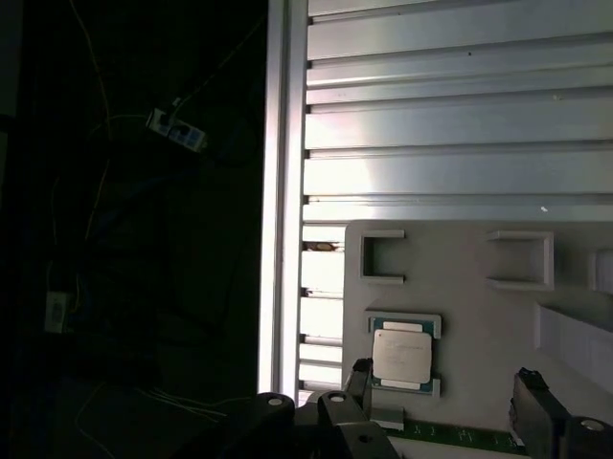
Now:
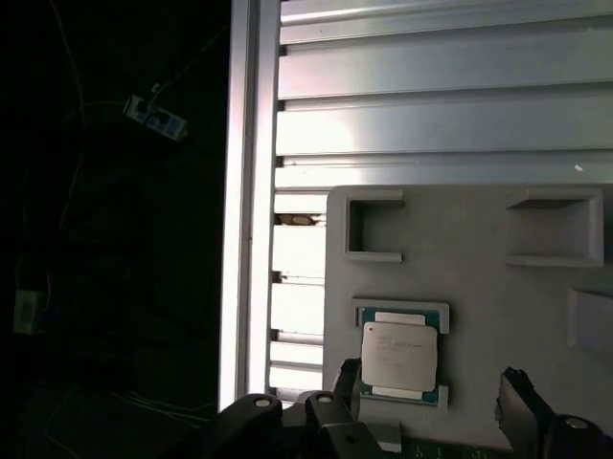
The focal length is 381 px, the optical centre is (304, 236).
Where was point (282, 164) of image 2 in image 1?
[308, 201]
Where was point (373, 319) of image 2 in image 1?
[381, 327]
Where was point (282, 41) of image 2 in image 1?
[307, 101]
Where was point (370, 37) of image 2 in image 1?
[381, 100]
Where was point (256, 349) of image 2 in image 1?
[287, 350]
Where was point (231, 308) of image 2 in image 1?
[267, 317]
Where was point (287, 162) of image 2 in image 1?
[312, 199]
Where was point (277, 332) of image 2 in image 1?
[304, 336]
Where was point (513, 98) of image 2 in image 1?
[493, 152]
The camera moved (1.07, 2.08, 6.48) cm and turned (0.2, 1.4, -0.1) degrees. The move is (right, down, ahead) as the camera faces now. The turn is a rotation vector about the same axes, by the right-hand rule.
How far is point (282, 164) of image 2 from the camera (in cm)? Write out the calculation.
Match in image 1: (308, 201)
Lens distortion: small
With the camera's turn undone = (308, 201) rotated by (-0.2, -1.4, 0.1) degrees = (299, 202)
Disparity in y = 202 - 164 = 38 px
Pixels from centre = 202 - 236 = -34 px
Depth = (focal length × move down - pixels from centre × move ahead) / disparity = (381 × 2.08 - (-34) × 6.48) / 38 = (792.48 - (-220.32)) / 38 = 1012.8 / 38 = 26.7 cm
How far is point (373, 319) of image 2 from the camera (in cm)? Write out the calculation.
Match in image 1: (381, 327)
Lens distortion: small
With the camera's turn undone = (381, 327) rotated by (-0.2, -1.4, 0.1) degrees = (371, 328)
Disparity in y = 328 - 319 = 9 px, too small to triangulate
Depth ≈ 22.7 cm
